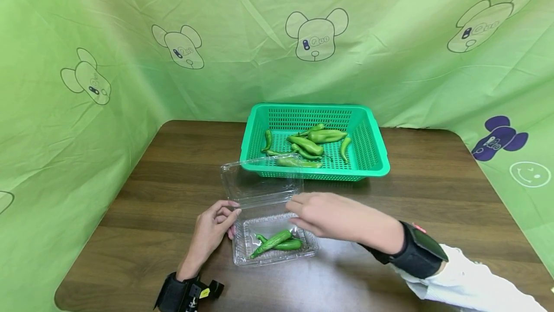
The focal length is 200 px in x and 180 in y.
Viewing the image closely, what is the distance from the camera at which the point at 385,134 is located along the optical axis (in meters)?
0.652

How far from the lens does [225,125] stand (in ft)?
2.358

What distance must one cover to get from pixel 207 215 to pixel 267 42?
1.408 ft

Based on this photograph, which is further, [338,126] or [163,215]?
[338,126]

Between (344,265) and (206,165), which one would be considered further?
(206,165)

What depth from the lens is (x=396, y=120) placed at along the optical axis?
2.085 feet

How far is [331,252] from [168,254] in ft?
1.185

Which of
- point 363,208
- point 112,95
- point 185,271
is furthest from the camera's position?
point 112,95

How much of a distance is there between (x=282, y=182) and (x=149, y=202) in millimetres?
357

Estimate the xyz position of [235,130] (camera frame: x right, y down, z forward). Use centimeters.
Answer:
(-13.1, -9.7, 70.6)

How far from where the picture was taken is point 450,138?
62.7 centimetres

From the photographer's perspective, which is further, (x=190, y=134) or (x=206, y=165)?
(x=190, y=134)

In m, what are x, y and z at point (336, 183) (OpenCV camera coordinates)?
(0.171, 0.086, 0.543)

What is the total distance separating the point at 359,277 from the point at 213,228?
31.4 centimetres

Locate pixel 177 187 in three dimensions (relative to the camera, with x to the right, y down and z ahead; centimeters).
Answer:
(-26.8, 10.0, 56.1)

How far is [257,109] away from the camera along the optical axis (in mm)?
593

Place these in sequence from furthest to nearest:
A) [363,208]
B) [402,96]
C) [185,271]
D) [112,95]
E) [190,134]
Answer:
1. [190,134]
2. [402,96]
3. [112,95]
4. [185,271]
5. [363,208]

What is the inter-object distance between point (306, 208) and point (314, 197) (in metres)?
0.024

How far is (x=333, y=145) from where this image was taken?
0.622m

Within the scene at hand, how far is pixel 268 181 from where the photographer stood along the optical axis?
1.542ft

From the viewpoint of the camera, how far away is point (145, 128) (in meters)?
0.623

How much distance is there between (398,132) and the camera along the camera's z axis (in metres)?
0.656

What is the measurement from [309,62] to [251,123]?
0.225 metres
